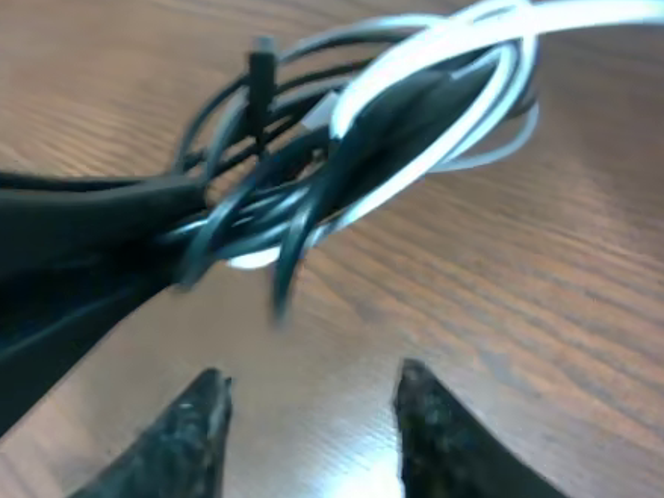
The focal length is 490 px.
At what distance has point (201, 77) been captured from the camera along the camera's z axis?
42.0 centimetres

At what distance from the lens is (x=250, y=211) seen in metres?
0.105

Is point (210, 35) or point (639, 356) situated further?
point (210, 35)

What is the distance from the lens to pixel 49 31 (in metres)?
0.532

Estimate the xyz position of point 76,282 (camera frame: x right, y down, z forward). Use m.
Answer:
(-0.052, 0.007, 0.096)

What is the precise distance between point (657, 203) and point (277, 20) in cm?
30.3

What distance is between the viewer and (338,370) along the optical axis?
318mm

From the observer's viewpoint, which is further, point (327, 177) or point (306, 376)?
point (306, 376)

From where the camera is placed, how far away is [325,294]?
1.089ft

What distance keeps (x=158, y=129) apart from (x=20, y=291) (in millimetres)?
373

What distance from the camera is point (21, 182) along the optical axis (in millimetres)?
101

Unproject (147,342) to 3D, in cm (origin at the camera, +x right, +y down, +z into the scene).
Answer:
(-14.7, 7.5, 38.3)

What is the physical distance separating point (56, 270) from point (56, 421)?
387 mm

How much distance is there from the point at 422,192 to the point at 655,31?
0.157 metres

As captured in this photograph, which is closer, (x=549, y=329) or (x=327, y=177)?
(x=327, y=177)

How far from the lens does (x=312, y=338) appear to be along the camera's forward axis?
329mm

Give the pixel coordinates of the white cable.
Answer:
[484,12]

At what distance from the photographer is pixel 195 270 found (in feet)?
0.357
